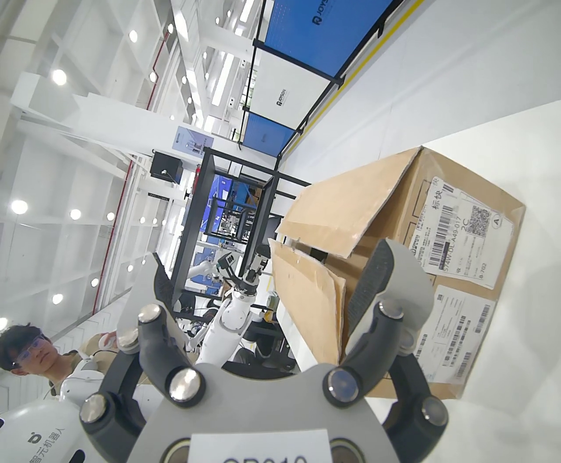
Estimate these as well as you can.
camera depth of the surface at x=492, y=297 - 22 cm
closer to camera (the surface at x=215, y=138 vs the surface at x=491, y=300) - the surface at x=491, y=300
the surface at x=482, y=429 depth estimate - 19 cm
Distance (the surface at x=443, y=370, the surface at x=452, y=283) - 10 cm
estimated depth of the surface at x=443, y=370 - 22 cm
